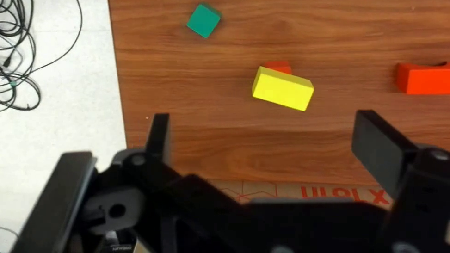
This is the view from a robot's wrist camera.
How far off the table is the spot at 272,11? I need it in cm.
0.0 centimetres
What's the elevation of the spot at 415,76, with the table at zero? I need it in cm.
3.1 centimetres
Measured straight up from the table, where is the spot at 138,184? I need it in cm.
33.7 centimetres
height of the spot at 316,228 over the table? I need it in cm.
35.3 centimetres
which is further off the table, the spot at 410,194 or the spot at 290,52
The spot at 410,194
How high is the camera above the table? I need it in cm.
42.2 centimetres
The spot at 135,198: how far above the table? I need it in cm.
33.8 centimetres
